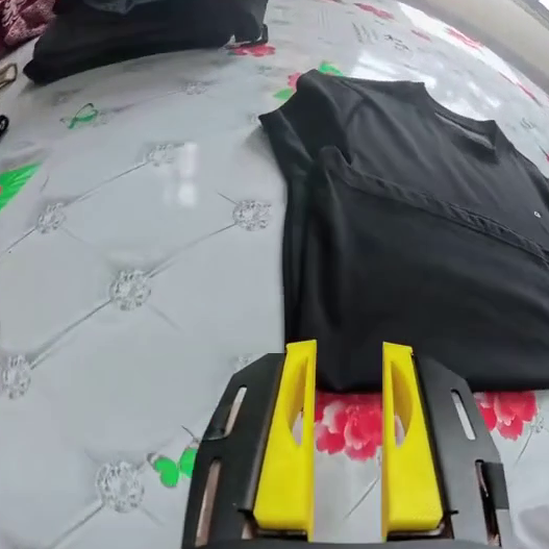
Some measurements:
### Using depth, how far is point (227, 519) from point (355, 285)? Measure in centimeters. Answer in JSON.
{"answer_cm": 21.3}

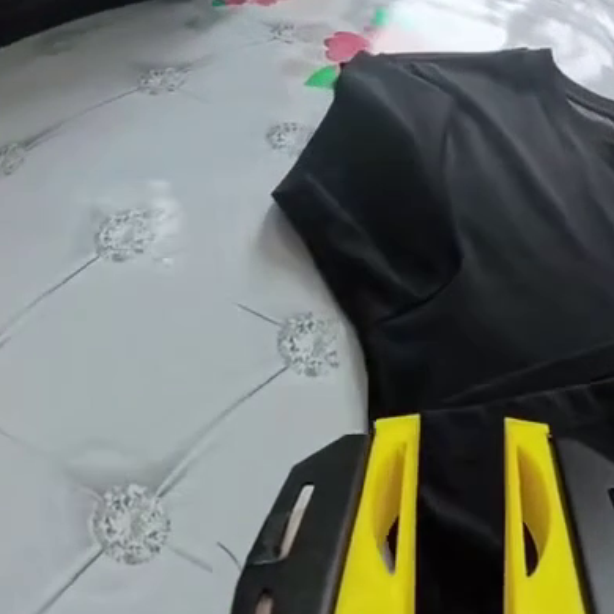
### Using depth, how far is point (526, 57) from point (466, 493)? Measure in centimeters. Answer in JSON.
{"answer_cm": 41.7}

